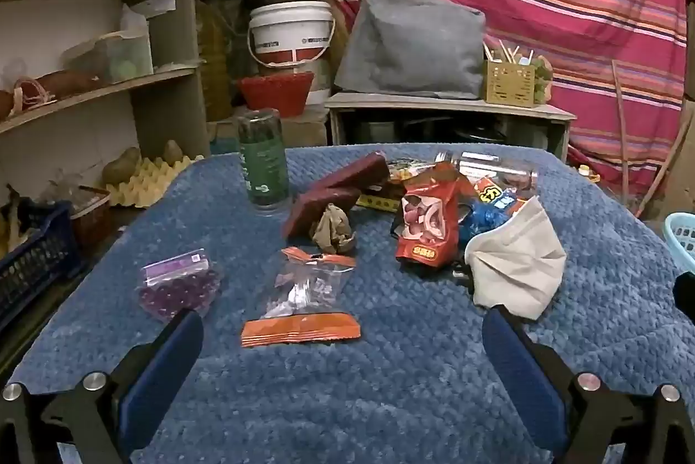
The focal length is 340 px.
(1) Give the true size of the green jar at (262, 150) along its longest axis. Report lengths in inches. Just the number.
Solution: 4.9
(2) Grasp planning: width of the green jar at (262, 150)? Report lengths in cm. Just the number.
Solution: 5.5
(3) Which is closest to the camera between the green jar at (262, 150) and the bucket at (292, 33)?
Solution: green jar
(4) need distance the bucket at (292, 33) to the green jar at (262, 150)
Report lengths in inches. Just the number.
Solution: 32.1
